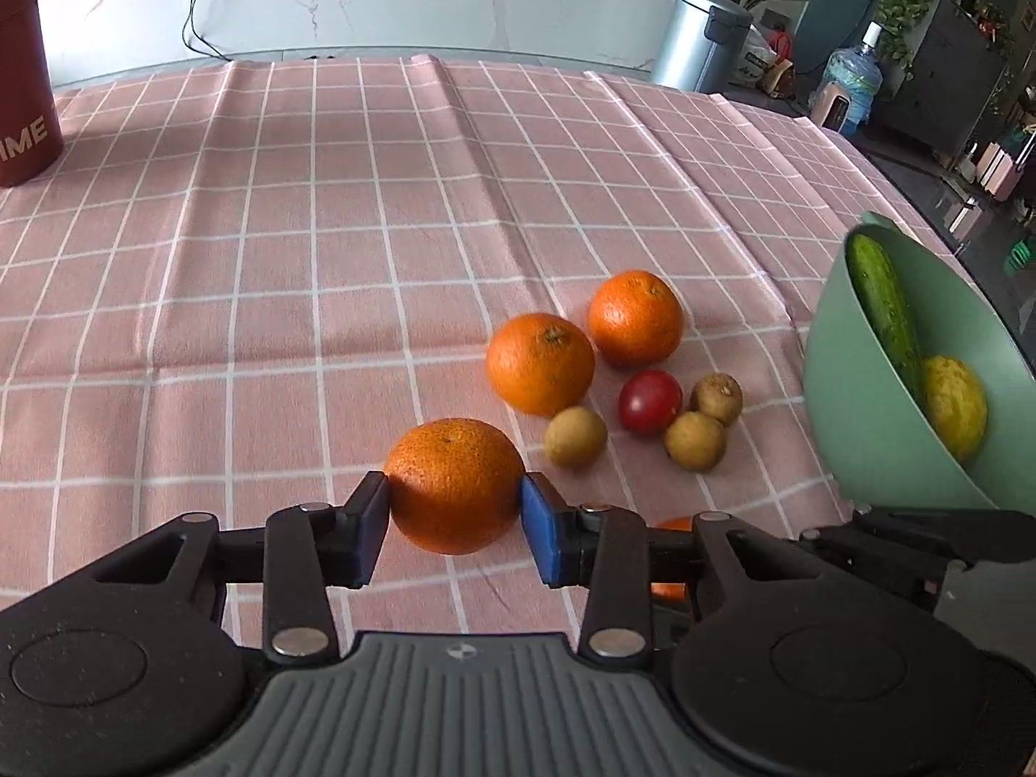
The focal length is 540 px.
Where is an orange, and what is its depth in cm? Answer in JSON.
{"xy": [455, 485], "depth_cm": 13.4}
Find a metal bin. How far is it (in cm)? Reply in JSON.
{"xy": [704, 40], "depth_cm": 124.6}
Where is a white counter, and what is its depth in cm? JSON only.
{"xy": [422, 4], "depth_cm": 132.2}
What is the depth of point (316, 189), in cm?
29.5
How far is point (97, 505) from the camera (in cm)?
16.5
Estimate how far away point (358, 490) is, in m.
0.128
